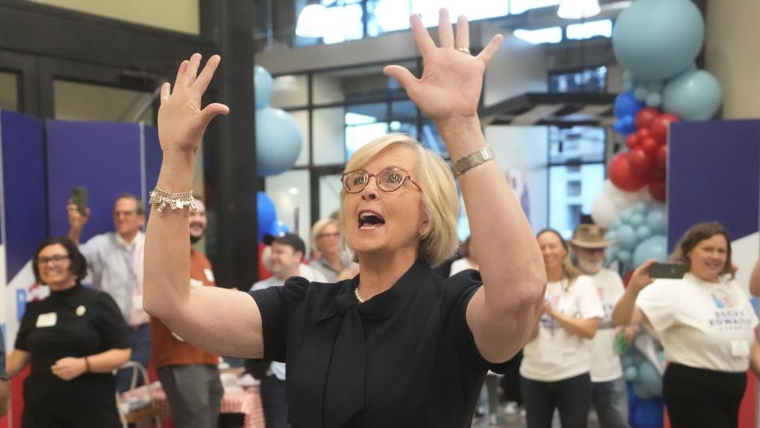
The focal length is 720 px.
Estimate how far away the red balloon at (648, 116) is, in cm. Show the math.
Endpoints: (655, 108), (636, 129)
True size: about 20.5 cm
Size in the image = sqrt((655 - 636)^2 + (129 - 108)^2) = 28 px
Depth = focal length * true size / size in the image = 720 * 20.5 / 28 = 527.1 cm
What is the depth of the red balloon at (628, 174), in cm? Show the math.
Endpoints: (616, 155), (637, 191)
True size: about 30.1 cm
Size in the image = sqrt((637 - 616)^2 + (191 - 155)^2) = 42 px
Depth = focal length * true size / size in the image = 720 * 30.1 / 42 = 516.0 cm
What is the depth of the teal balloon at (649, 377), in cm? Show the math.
Endpoints: (647, 361), (647, 398)
True size: about 24.3 cm
Size in the image = 398 - 361 = 37 px
Depth = focal length * true size / size in the image = 720 * 24.3 / 37 = 472.9 cm
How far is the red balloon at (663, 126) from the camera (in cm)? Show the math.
Endpoints: (671, 114), (657, 142)
True size: about 21.1 cm
Size in the image = sqrt((671 - 657)^2 + (142 - 114)^2) = 31 px
Depth = focal length * true size / size in the image = 720 * 21.1 / 31 = 490.1 cm
